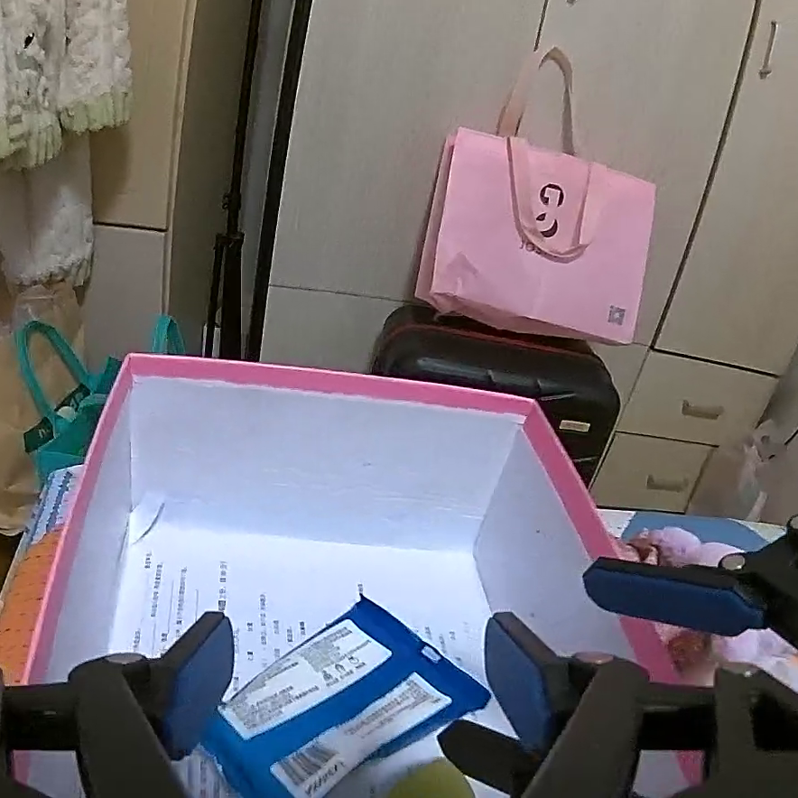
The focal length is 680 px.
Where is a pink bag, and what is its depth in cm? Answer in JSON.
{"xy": [537, 243], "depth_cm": 86.9}
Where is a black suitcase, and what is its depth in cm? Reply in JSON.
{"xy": [422, 345], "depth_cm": 90.8}
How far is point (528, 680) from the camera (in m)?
0.111
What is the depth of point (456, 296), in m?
0.884
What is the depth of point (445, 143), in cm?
88.7
